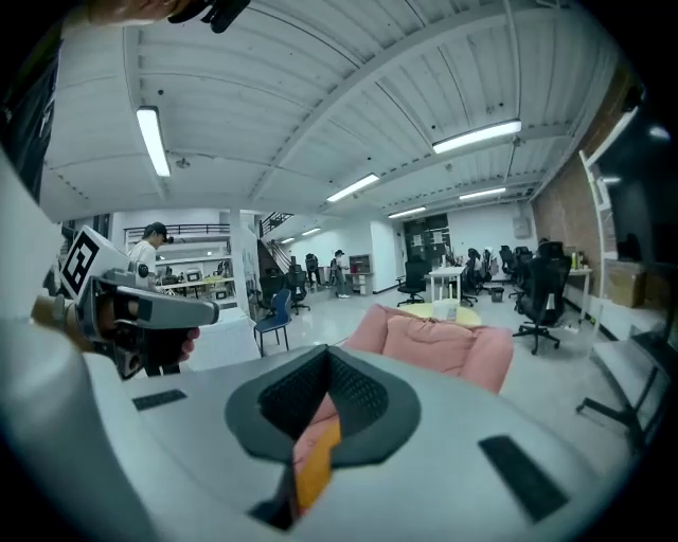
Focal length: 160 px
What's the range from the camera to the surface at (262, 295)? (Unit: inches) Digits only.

104.7

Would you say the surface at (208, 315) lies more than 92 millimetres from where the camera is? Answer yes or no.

yes

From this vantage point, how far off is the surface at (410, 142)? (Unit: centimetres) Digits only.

190.1

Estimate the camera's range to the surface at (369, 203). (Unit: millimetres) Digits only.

4235

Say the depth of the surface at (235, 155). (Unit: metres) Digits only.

1.787

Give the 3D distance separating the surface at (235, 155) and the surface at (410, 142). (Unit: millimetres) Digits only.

2571

